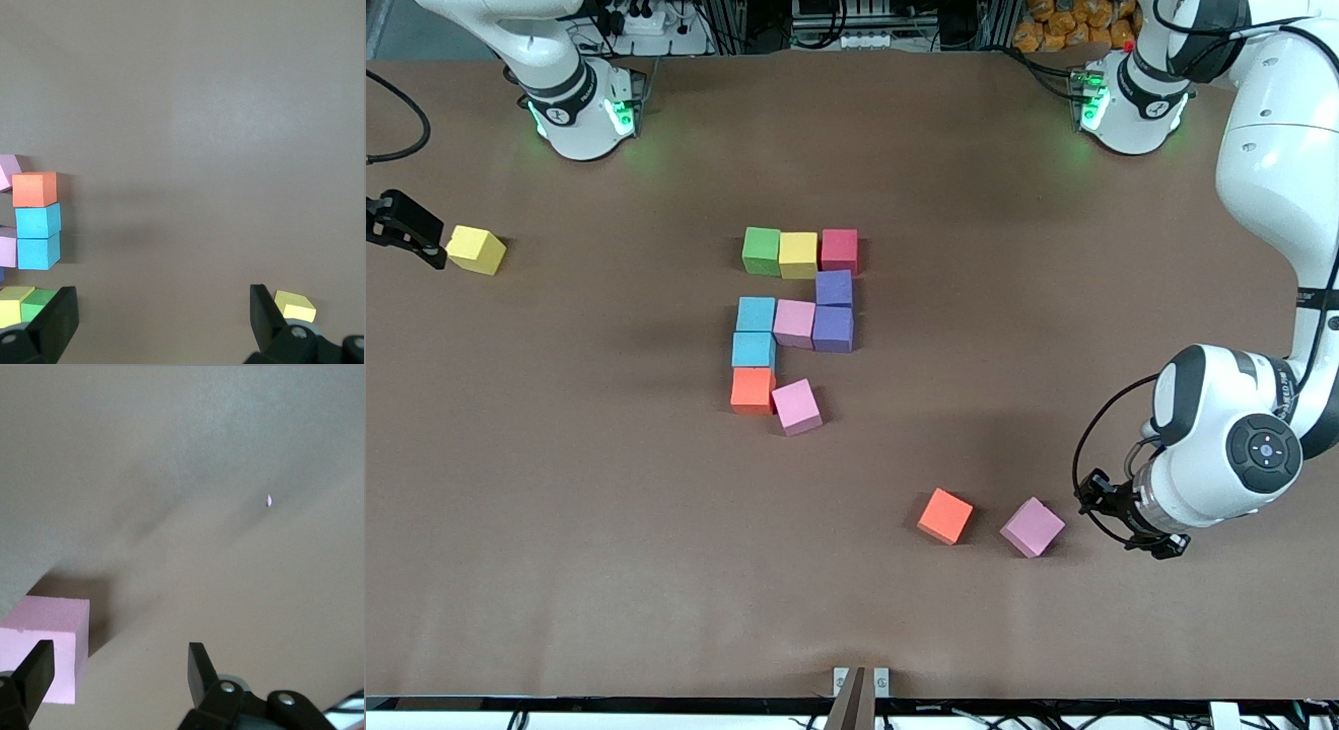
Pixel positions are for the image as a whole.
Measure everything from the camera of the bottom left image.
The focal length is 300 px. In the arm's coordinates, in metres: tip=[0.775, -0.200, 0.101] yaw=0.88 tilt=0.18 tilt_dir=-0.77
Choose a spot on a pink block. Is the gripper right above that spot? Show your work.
Pink block: pixel (22, 648)
Where the gripper would land: (129, 590)
Gap right in the image ≈ -0.077 m
Gap up in the image ≈ -0.020 m
Image right, in the arm's axes = (cos(yaw), sin(yaw)) = (cos(0.88), sin(0.88)) = (0.637, 0.771)
Image up, in the arm's axes = (-sin(yaw), cos(yaw)) = (-0.771, 0.637)
Move = gap right * image right + gap up * image up = -0.077 * (0.637, 0.771) + (-0.020) * (-0.771, 0.637) = (-0.034, -0.072) m
Target = tip + move = (0.775, -0.200) + (-0.034, -0.072) = (0.741, -0.272) m
Length of the move = sqrt((-0.034)^2 + (-0.072)^2) = 0.080 m
Lined up (within 0.02 m)? 0.080 >= 0.02, so no
